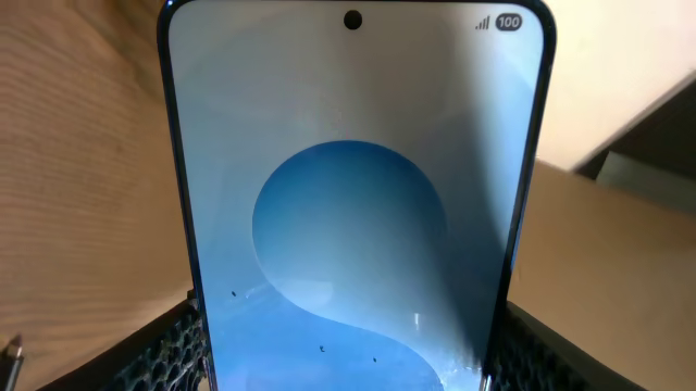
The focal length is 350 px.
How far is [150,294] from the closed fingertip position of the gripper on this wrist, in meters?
0.263

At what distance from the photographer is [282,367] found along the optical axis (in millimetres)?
90

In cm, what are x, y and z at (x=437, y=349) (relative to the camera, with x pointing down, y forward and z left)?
(3.8, 8.8, -2.2)

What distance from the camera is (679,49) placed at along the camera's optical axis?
424mm

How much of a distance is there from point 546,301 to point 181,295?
80.5cm

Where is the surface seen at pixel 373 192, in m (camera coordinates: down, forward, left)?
(-0.001, 0.076, -0.005)

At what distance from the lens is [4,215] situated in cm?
17.5

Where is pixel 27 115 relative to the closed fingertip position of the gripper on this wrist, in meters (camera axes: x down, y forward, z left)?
(-0.072, 0.069, 0.151)

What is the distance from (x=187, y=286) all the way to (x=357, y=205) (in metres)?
0.310

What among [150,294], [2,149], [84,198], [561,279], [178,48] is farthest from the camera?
[561,279]

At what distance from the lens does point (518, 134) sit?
0.232ft

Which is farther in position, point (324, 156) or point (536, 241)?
point (536, 241)

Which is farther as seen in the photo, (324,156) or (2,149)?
(2,149)

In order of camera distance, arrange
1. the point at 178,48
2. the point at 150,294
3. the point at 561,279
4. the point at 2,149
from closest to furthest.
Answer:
the point at 178,48 → the point at 2,149 → the point at 150,294 → the point at 561,279

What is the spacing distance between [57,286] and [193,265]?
0.202 meters

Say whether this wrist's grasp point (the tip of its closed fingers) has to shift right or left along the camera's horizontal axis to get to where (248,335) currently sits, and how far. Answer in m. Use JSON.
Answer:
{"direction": "left", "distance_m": 0.024}

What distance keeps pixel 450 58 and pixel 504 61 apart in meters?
0.010

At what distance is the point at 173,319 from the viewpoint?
78mm

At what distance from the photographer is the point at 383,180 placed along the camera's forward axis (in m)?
0.075

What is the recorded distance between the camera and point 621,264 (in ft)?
2.599

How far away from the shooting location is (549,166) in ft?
2.946

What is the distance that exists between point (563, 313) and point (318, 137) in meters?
0.930

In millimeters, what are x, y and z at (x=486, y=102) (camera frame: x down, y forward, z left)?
(-18, 69, -27)

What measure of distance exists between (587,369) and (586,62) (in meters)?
0.592

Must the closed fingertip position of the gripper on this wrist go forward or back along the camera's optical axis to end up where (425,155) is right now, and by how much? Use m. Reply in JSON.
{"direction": "back", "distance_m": 0.022}

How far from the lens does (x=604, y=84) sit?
0.542m
